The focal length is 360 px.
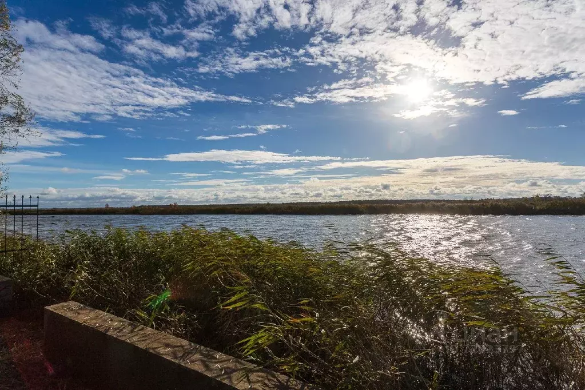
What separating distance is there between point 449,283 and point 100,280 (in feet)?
15.4

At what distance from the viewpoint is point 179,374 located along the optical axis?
2.69 m

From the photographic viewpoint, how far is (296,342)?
121 inches

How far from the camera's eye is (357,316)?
10.9ft

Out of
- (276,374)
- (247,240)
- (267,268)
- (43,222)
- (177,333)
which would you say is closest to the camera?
(276,374)

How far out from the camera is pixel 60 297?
5.64m

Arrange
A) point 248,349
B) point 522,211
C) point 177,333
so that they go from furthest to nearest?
1. point 522,211
2. point 177,333
3. point 248,349

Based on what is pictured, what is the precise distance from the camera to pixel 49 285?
232 inches

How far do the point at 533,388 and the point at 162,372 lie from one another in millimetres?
2908

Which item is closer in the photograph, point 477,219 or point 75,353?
point 75,353

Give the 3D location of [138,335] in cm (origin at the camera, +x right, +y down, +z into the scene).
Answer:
(-139, 127, 325)

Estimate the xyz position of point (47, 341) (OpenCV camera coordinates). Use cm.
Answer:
(-274, 164, 403)

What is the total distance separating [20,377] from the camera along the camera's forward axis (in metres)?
3.61

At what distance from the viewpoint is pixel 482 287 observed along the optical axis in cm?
347

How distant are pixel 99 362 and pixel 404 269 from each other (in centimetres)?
332

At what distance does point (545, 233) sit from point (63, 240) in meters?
28.1

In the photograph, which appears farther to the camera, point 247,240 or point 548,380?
point 247,240

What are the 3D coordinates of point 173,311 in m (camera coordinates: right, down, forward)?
(-1.42, 1.40, 4.31)

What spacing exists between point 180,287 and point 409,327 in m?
3.17

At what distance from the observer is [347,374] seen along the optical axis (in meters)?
2.62

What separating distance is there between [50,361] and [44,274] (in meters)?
2.65

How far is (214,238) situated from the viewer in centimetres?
658

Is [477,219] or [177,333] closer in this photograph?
[177,333]
